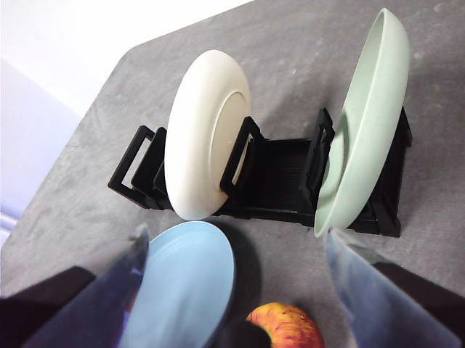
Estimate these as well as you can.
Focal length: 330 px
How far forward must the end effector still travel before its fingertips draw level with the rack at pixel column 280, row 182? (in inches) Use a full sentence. Along where the gripper points, the separation between its tips and the rack at pixel column 280, row 182 is 10.9 in.
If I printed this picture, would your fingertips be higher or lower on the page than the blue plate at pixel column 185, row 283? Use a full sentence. In the picture, the fingertips appear higher than the blue plate at pixel column 185, row 283.
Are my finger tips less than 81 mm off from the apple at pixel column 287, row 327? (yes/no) no
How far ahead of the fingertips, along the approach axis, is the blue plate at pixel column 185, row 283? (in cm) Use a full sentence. Measured along the approach axis, the fingertips are short of the blue plate at pixel column 185, row 283 by 22.8 cm.
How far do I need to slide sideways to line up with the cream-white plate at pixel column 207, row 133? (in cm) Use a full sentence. The TCP must translate sideways to align with the cream-white plate at pixel column 207, row 133, by 2.9 cm to the left.
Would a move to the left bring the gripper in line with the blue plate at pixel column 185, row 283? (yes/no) yes
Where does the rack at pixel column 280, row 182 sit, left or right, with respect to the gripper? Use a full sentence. The rack at pixel column 280, row 182 lies to the gripper's right.
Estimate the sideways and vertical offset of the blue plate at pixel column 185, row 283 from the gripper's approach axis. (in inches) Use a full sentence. The sideways and vertical offset from the gripper's axis to the blue plate at pixel column 185, row 283 is 2.7 in to the left and 8.5 in down.
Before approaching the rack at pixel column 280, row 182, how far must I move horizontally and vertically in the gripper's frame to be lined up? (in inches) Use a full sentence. In the gripper frame, pointing the fingers straight at the rack at pixel column 280, row 182 calls for a shift of 2.2 in to the right and 3.6 in down.
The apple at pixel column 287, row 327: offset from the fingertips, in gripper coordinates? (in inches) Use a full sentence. The fingertips will meet the apple at pixel column 287, row 327 after a gripper-frame move of 1.6 in to the right, 5.5 in down and 3.4 in forward.
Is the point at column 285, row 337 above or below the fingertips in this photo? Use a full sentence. In the photo, the point at column 285, row 337 is below the fingertips.
